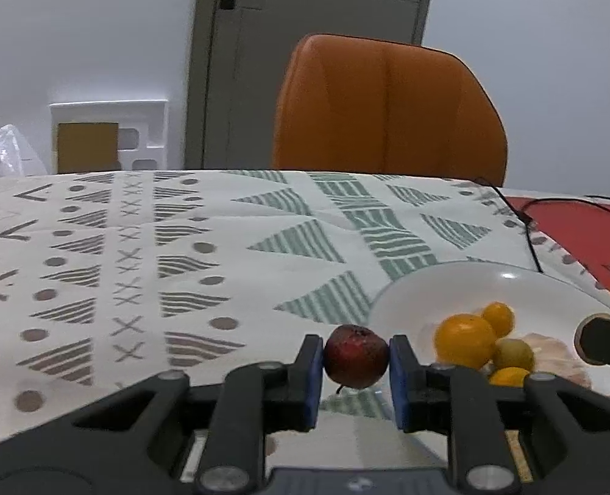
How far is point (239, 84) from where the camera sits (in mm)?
1605

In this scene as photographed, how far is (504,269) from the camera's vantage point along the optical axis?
317 mm

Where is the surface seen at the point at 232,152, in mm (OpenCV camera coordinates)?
(-287, -367, 1730)

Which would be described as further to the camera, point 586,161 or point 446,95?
point 586,161

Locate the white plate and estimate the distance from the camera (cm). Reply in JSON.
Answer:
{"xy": [485, 283], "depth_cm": 31.2}

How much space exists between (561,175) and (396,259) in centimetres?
89.1

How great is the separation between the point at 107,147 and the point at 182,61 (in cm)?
41.4

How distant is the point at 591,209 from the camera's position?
0.59 meters

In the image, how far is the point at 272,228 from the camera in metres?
0.41

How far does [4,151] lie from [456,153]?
1429 mm

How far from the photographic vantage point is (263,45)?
155.1 centimetres

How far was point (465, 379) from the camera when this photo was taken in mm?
95

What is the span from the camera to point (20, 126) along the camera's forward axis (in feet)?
4.78

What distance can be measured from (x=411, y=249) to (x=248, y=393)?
330mm

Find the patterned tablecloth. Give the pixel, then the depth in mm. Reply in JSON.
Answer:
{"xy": [119, 259], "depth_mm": 340}

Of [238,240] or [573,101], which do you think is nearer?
[238,240]

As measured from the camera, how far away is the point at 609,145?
2.837ft

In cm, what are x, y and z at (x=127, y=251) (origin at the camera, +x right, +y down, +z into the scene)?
(-14.4, 0.4, 34.9)

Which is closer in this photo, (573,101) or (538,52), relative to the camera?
(573,101)
